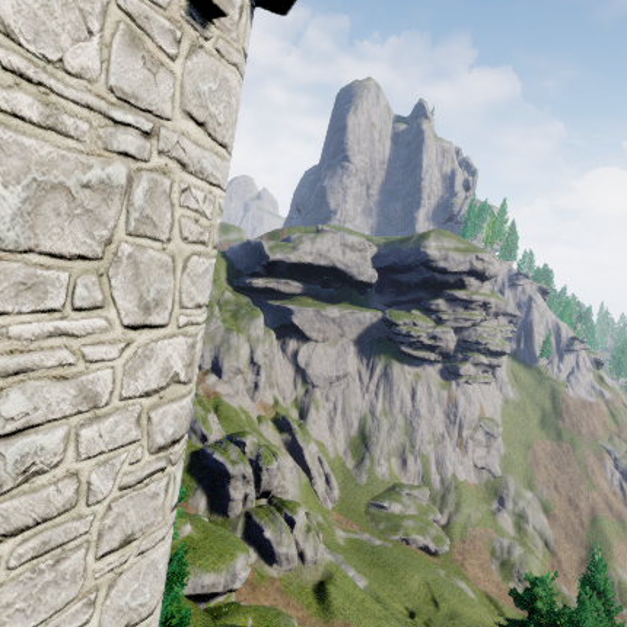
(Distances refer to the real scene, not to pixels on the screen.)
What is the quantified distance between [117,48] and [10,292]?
75.2 inches

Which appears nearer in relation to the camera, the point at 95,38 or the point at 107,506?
the point at 95,38

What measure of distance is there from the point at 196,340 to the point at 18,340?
1.91 meters

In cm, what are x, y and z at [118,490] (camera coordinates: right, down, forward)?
(-174, 158, 441)

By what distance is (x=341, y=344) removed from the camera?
260 ft

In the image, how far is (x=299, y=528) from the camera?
41.6 m

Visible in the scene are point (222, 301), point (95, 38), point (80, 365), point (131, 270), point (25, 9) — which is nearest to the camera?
point (25, 9)

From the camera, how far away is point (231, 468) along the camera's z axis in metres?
41.8

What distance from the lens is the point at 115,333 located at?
396 cm

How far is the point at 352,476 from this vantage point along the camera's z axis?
7158 centimetres

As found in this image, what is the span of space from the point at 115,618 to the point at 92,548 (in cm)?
99

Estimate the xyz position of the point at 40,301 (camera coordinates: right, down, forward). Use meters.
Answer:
(-1.88, -0.10, 3.29)

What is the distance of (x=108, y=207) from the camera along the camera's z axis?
362cm

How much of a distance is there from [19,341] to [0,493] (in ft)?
3.47

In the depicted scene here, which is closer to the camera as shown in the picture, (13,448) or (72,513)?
(13,448)

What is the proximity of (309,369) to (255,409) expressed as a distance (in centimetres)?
1313

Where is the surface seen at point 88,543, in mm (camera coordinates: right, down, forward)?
(-1906, 1934, 4208)

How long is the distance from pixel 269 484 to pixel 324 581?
8713 mm

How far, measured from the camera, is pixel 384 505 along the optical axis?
222 ft

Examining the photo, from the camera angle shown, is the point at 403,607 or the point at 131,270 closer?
the point at 131,270

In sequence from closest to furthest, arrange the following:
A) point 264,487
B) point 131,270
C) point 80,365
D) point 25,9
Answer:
point 25,9 → point 80,365 → point 131,270 → point 264,487

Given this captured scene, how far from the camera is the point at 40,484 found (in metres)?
3.64

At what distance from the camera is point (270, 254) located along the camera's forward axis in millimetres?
77093
